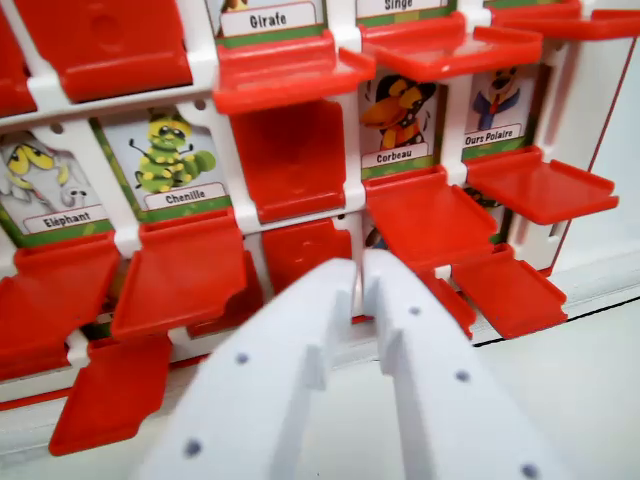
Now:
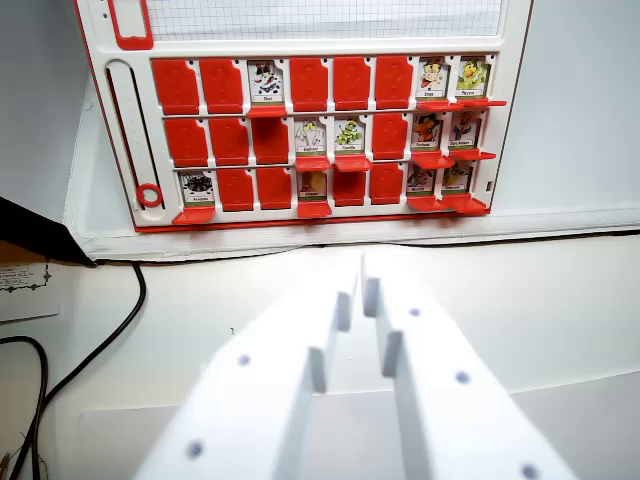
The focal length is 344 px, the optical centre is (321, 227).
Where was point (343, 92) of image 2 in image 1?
[73, 30]
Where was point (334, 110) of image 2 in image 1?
[69, 103]
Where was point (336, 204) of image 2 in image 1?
[192, 334]
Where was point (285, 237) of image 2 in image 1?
hidden
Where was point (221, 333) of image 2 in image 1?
out of view
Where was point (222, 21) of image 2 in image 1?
out of view
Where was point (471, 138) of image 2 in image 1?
[519, 120]
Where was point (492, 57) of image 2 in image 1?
out of view
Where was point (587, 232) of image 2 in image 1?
out of view
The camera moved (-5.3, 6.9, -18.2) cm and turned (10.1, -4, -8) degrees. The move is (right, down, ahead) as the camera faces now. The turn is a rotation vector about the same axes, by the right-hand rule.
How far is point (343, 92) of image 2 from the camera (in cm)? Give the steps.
Same point in image 1: (73, 30)
Lens distortion: small
Corrected for the turn = (73, 30) rotated by (-10.1, 4, 8) degrees = (148, 84)
Disparity in x = 148 - 343 = -195 px
Pixels from centre = 148 - 321 = -173 px
Depth = (focal length * move right - pixels from centre * move ahead) / disparity = (344 * (-5.3) - (-173) * (-18.2)) / (-195) = (-1823.2 - 3148.6) / (-195) = -4971.8 / (-195) = 25.5 cm
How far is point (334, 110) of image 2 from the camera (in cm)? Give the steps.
Same point in image 1: (69, 103)
Lens distortion: small
Corrected for the turn = (69, 103) rotated by (-10.1, 4, 8) degrees = (129, 143)
Disparity in x = 129 - 334 = -205 px
Pixels from centre = 129 - 321 = -192 px
Depth = (focal length * move right - pixels from centre * move ahead) / disparity = (344 * (-5.3) - (-192) * (-18.2)) / (-205) = (-1823.2 - 3494.4) / (-205) = -5317.6 / (-205) = 25.9 cm
